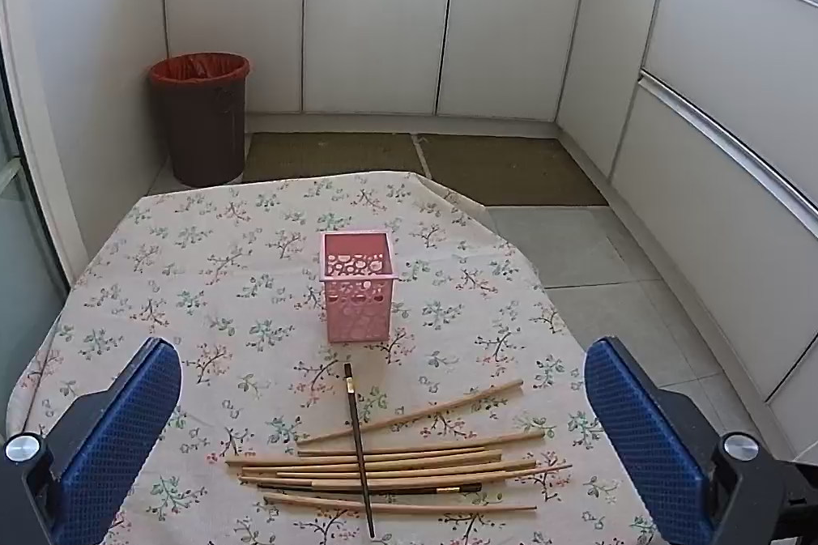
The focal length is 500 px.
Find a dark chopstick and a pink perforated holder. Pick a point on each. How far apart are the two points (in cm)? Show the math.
Dark chopstick: pixel (359, 444), depth ≈ 42.1 cm
Pink perforated holder: pixel (357, 284), depth ≈ 49.4 cm
Difference in the image plane ≈ 14.1 cm
Depth difference = 49.4 - 42.1 = 7.3 cm
Distance = √(difference in the image plane² + depth difference²) = √(14.1² + 7.3²) = 15.9 cm
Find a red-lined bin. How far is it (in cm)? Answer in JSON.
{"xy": [201, 114], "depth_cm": 113.9}
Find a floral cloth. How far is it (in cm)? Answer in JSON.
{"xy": [191, 291], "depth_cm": 58.5}
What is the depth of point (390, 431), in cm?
44.9
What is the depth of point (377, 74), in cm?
143.5
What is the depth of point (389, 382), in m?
0.499
